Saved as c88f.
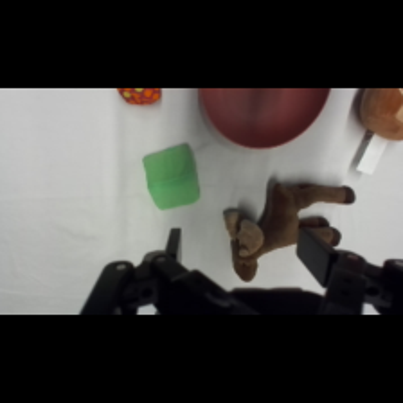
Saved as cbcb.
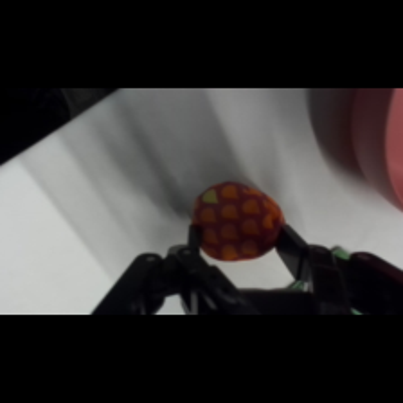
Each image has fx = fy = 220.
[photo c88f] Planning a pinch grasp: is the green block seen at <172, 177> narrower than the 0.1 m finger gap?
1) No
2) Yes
2
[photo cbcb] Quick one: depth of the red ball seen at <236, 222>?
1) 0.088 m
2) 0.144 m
2
